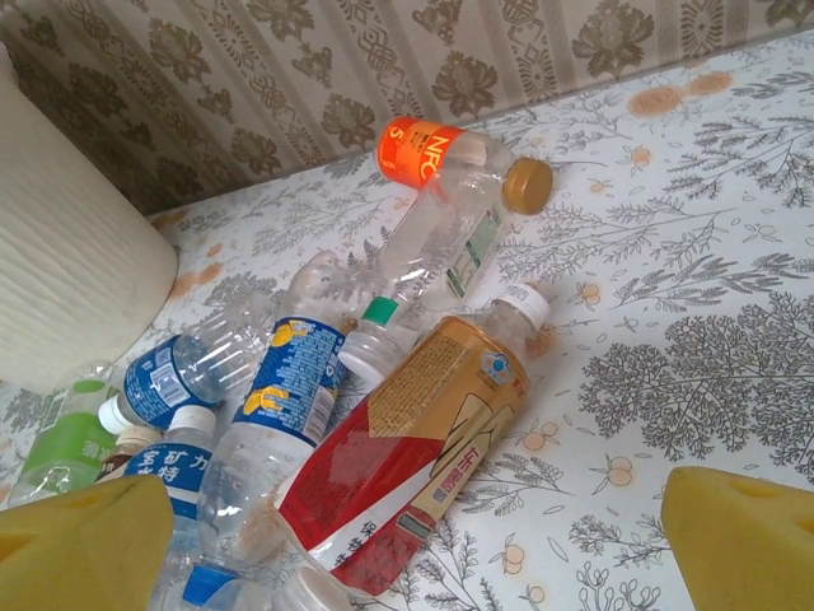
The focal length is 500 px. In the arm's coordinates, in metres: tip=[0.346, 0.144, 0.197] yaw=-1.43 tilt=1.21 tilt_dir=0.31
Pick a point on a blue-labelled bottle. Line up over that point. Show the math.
Blue-labelled bottle: pixel (191, 369)
Where the gripper would land: below the image
Offset right in the image ≈ -0.232 m
Offset up in the image ≈ 0.175 m
Image right, in the arm's axes = (cos(yaw), sin(yaw)) = (cos(-1.43), sin(-1.43)) = (0.140, -0.990)
Image up, in the arm's axes = (-sin(yaw), cos(yaw)) = (0.990, 0.140)
Move = offset right × image right + offset up × image up = -0.232 × (0.140, -0.990) + 0.175 × (0.990, 0.140) = (0.141, 0.254) m
Target = tip + move = (0.346, 0.144) + (0.141, 0.254) = (0.487, 0.398) m
Distance to move = √(0.141² + 0.254²) = 0.291 m
Lined up before the move (within 0.02 m)? 0.291 ≥ 0.02, so no
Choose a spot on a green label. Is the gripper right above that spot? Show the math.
Green label: pixel (78, 438)
Where the gripper would land: below the image
Offset right in the image ≈ -0.335 m
Offset up in the image ≈ 0.144 m
Image right, in the arm's axes = (cos(yaw), sin(yaw)) = (cos(-1.43), sin(-1.43)) = (0.140, -0.990)
Image up, in the arm's axes = (-sin(yaw), cos(yaw)) = (0.990, 0.140)
Move = offset right × image right + offset up × image up = -0.335 × (0.140, -0.990) + 0.144 × (0.990, 0.140) = (0.096, 0.352) m
Target = tip + move = (0.346, 0.144) + (0.096, 0.352) = (0.442, 0.496) m
Distance to move = √(0.096² + 0.352²) = 0.365 m
Lined up (within 0.02 m)? 0.365 ≥ 0.02, so no
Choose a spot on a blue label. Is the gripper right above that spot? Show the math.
Blue label: pixel (295, 387)
Where the gripper would land: below the image
Offset right in the image ≈ -0.134 m
Offset up in the image ≈ 0.134 m
Image right, in the arm's axes = (cos(yaw), sin(yaw)) = (cos(-1.43), sin(-1.43)) = (0.140, -0.990)
Image up, in the arm's axes = (-sin(yaw), cos(yaw)) = (0.990, 0.140)
Move = offset right × image right + offset up × image up = -0.134 × (0.140, -0.990) + 0.134 × (0.990, 0.140) = (0.114, 0.151) m
Target = tip + move = (0.346, 0.144) + (0.114, 0.151) = (0.460, 0.295) m
Distance to move = √(0.114² + 0.151²) = 0.189 m
Lined up (within 0.02 m)? 0.189 ≥ 0.02, so no
